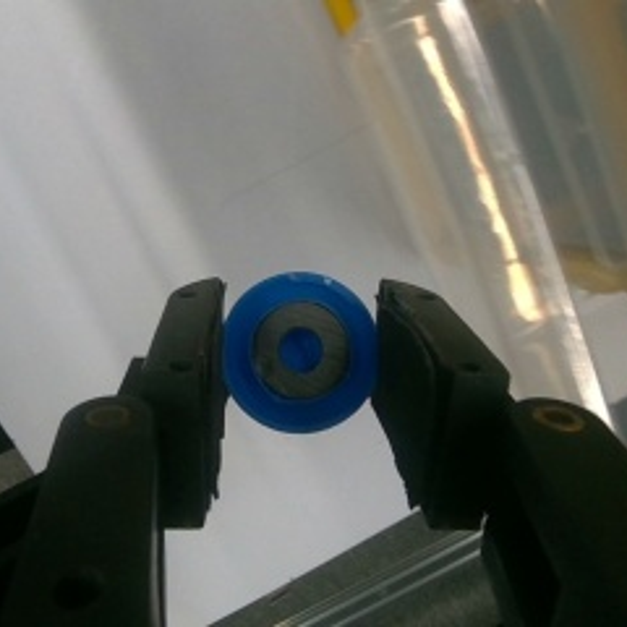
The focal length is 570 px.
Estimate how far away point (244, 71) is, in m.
0.371
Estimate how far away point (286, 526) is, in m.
0.437
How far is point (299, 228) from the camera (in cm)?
39.6
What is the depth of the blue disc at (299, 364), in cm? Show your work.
Physical span ≈ 2.5 cm
Edge pixels: (299, 273), (299, 432)
Span in pixels = 432 − 273 = 159 px
Distance from the camera = focal length × physical span / span in pixels = 570 × 2.5 / 159 = 9.0 cm
